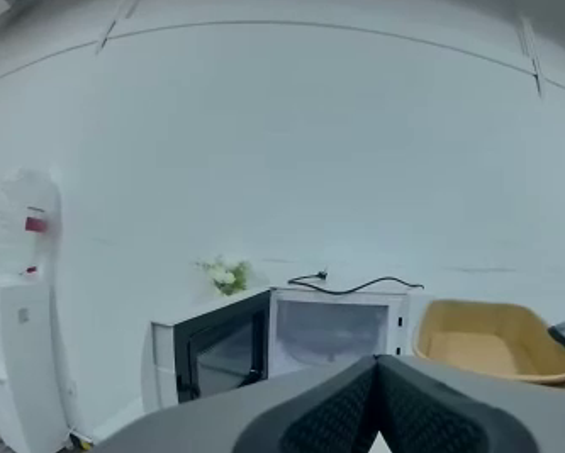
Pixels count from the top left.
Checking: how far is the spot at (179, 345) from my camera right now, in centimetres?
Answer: Looks like 31.9 cm.
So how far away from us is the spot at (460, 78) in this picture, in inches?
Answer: 39.5 in.
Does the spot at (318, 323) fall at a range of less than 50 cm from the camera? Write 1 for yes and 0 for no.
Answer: 0
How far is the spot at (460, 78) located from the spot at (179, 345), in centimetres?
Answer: Close to 154.6 cm.
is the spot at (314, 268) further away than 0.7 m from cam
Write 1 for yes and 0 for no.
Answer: 1
